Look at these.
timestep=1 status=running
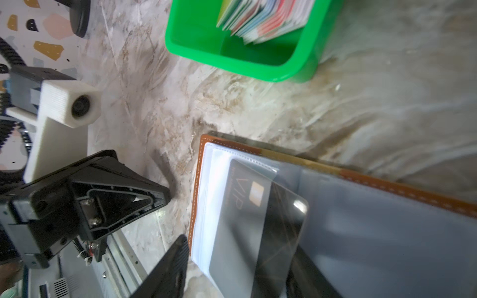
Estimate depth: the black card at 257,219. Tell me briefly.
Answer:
Roughly 3.6 inches.
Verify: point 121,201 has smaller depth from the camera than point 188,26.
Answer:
no
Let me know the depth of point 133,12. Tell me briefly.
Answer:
About 9.2 inches.
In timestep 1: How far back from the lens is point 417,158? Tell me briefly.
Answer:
The depth is 2.7 inches.
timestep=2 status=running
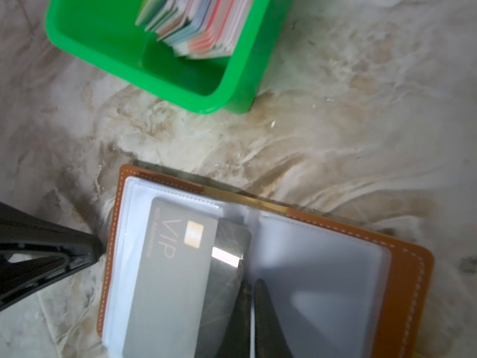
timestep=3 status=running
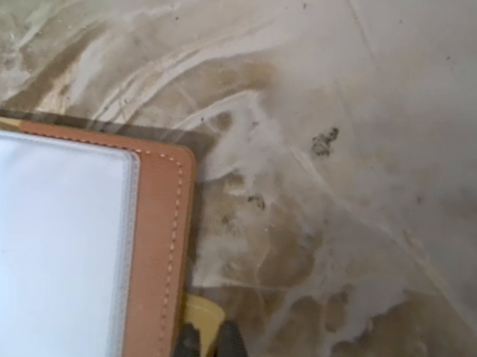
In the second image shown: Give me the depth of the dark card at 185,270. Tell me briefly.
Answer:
It's about 3.9 inches away.
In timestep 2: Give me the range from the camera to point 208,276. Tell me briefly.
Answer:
3.8 inches, roughly.
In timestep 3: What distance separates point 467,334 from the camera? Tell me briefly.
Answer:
Roughly 4.7 inches.
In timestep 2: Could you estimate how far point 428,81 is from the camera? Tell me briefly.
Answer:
The camera is 3.0 inches from point 428,81.
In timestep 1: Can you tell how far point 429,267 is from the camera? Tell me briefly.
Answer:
2.5 inches, roughly.
